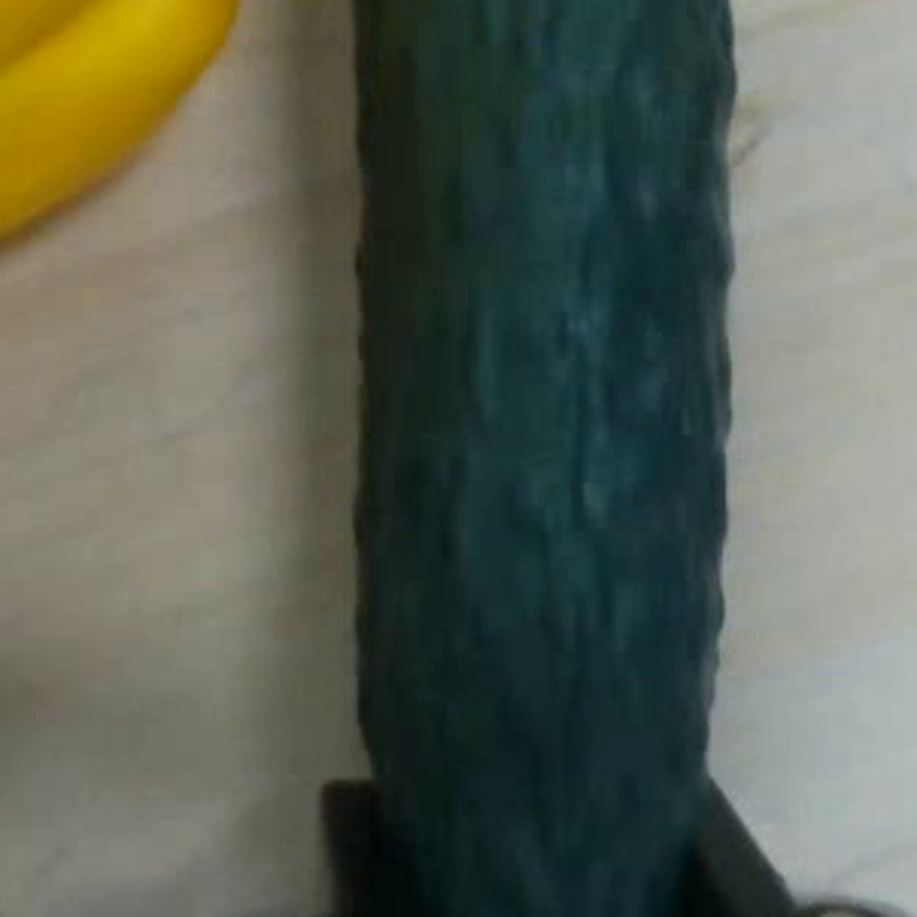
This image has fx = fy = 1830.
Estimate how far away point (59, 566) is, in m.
0.229
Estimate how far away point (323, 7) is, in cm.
23.2
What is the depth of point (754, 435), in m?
0.222
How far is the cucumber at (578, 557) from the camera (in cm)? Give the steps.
Real span ≈ 3.3 cm
Edge pixels: (362, 557), (718, 557)
Span in pixels = 718 − 362 = 356 px
Distance = focal length × real span ÷ span in pixels = 1830 × 3.3 ÷ 356 = 17.0 cm
